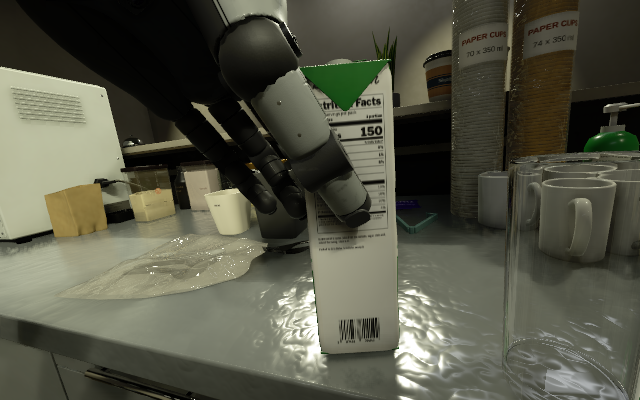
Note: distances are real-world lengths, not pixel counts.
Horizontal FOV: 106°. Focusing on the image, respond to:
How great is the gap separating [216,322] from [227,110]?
0.220 metres

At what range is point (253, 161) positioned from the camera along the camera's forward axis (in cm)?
26.3

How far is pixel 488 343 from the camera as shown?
0.649 feet

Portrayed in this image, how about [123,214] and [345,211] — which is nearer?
[345,211]

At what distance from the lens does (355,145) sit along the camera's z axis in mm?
171

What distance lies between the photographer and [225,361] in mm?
206

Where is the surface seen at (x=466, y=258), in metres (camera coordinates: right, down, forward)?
(0.207, 0.083, 0.342)

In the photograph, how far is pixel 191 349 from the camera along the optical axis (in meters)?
0.223

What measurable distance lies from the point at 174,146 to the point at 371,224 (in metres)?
0.893

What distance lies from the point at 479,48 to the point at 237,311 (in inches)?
22.87

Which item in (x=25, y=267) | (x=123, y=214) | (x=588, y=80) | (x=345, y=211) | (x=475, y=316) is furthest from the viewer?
(x=588, y=80)

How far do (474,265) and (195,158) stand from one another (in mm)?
1060

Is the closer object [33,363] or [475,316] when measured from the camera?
[475,316]

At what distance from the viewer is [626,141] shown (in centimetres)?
48.2

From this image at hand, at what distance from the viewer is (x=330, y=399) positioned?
174mm

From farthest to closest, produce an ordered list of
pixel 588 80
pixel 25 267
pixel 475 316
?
pixel 588 80 > pixel 25 267 > pixel 475 316

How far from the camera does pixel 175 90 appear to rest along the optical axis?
19.5 cm

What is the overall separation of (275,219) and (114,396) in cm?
40.8

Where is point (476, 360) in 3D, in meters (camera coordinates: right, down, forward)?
(0.119, 0.122, 0.184)

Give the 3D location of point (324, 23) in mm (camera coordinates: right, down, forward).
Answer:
(37, -1434, 1960)

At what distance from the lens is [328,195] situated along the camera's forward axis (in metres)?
0.148

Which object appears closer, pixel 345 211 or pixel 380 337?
pixel 345 211

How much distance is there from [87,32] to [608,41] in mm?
2505
